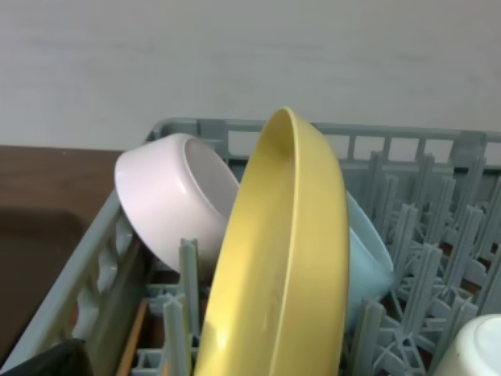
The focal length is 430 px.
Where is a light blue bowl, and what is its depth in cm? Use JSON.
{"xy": [372, 275], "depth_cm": 26.5}
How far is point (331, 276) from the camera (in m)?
0.106
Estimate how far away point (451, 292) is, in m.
0.366
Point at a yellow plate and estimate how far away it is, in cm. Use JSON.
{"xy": [285, 281], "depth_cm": 10.3}
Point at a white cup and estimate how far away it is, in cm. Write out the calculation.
Location: (173, 176)
Edges: (154, 254), (188, 136)
Apparent span = √((188 − 154)² + (254 − 136)²) = 123 px
Physical span ≈ 9.3 cm
Depth = focal length × physical span / apparent span = 430 × 9.3 / 123 = 32.5 cm
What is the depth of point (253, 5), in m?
0.512
